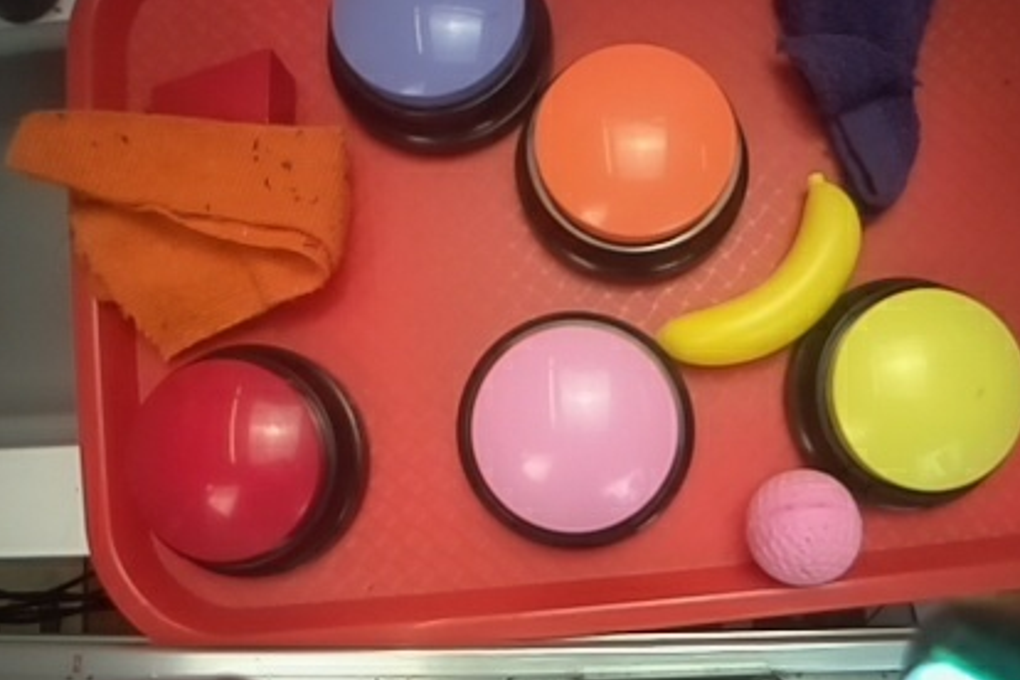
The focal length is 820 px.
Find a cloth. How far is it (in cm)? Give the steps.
Pixel: (856, 8)
Edge pixels: (781, 43), (914, 69)
Span in pixels = sqrt((914 - 781)**2 + (69 - 43)**2) = 136 px
Real span ~ 5.2 cm
Distance from the camera = focal length * real span / span in pixels = 820 * 5.2 / 136 = 31.4 cm
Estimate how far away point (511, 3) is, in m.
0.292
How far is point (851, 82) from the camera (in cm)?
30.1
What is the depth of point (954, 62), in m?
0.323
